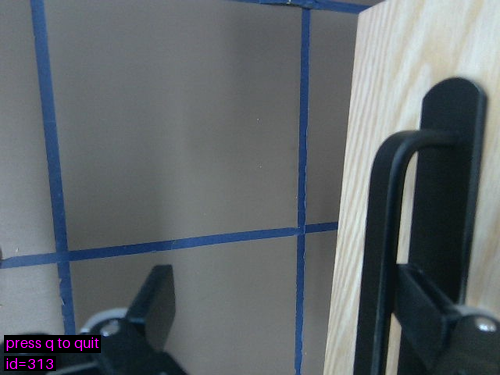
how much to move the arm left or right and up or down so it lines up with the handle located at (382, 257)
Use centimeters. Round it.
4 cm right, 2 cm up
